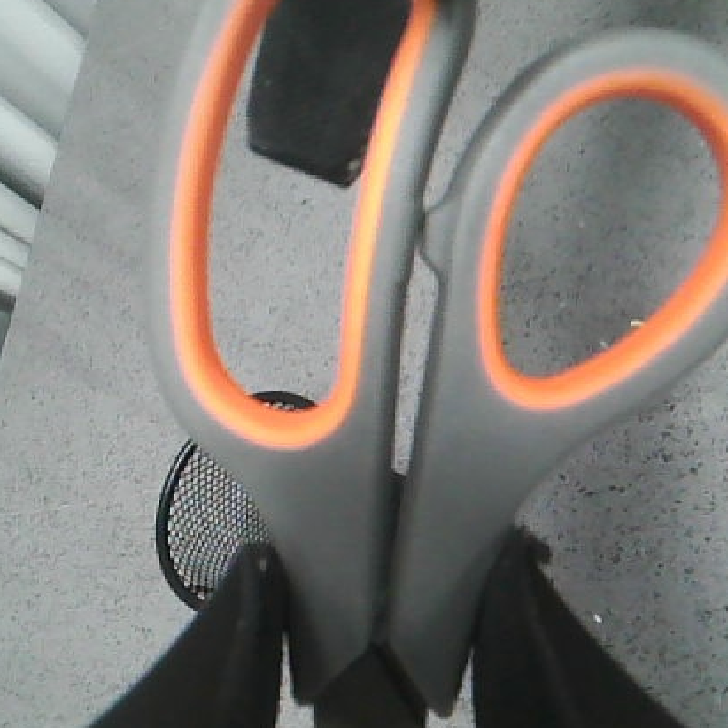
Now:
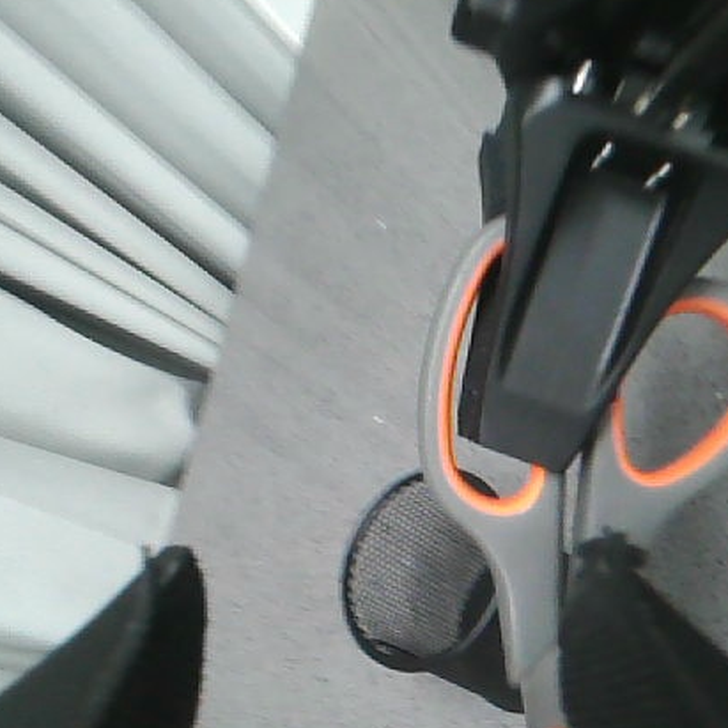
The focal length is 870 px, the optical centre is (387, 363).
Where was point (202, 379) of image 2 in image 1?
[6, 309]
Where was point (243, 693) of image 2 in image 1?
[54, 651]
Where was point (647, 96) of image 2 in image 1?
out of view
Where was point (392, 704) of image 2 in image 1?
hidden
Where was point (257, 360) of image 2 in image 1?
[67, 284]
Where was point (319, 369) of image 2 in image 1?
[138, 292]
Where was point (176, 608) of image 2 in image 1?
on the gripper
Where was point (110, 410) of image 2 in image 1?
out of view
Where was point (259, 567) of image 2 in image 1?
[71, 512]
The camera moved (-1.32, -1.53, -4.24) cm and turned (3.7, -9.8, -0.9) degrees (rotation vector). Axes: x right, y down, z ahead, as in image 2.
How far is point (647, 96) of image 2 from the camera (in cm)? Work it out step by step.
Same point in image 1: out of view, so can't triangulate
Depth by eye ≈ 17.3 cm
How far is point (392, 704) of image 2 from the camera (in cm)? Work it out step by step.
Same point in image 1: hidden, so can't triangulate
Depth by eye ≈ 46.2 cm
